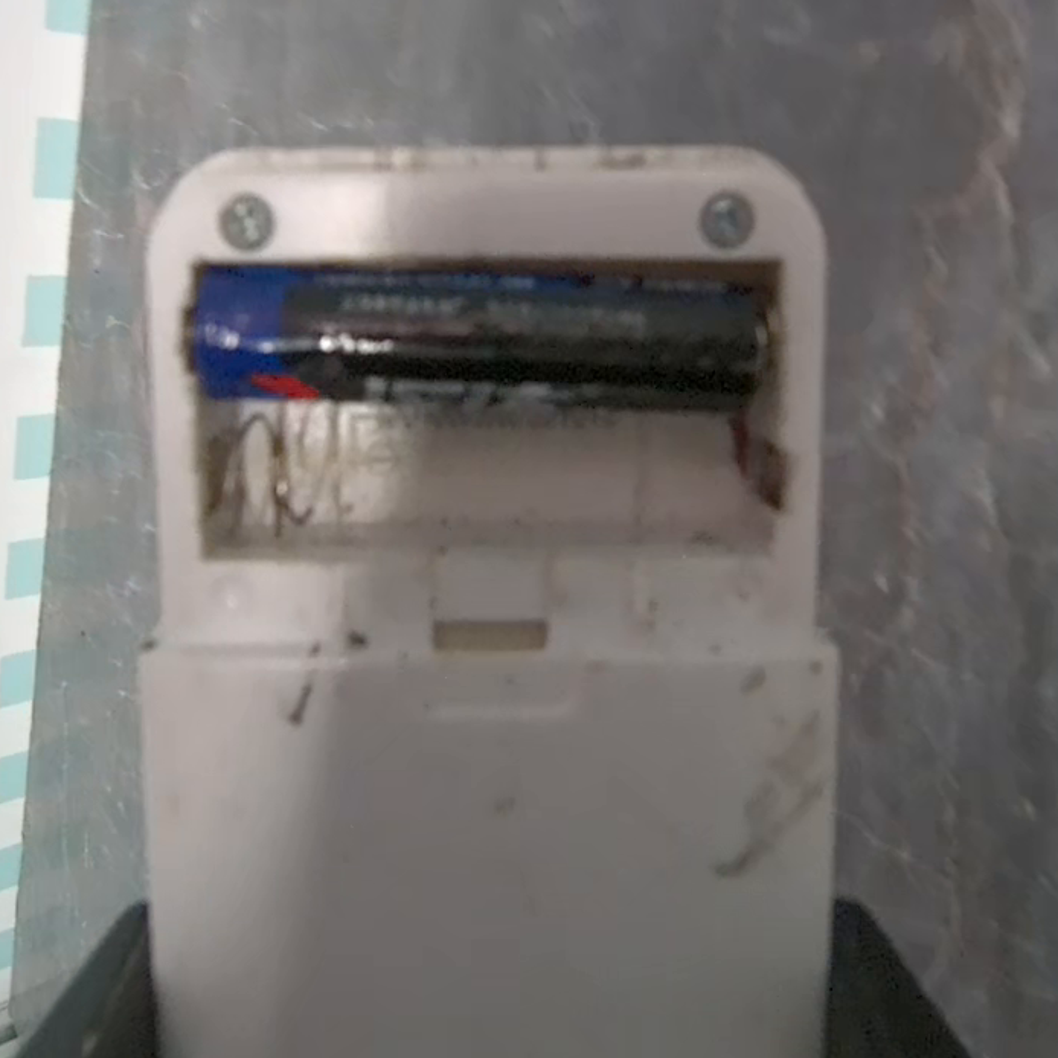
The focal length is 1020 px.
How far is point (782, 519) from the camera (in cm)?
8.0
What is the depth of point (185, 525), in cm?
8.0
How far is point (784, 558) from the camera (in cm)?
8.0
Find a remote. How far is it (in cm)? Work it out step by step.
Pixel: (488, 849)
Opposite edges: (142, 739), (836, 739)
Span in the image = 836 - 142 = 694 px
Actual span ≈ 5.4 cm
Depth = focal length · actual span / span in the image = 1020 · 5.4 / 694 = 7.9 cm
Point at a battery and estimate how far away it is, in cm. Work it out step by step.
Pixel: (480, 351)
Opposite edges: (185, 329), (769, 337)
Span in the image = √((769 - 185)² + (337 - 329)²) = 584 px
Actual span ≈ 4.4 cm
Depth = focal length · actual span / span in the image = 1020 · 4.4 / 584 = 7.7 cm
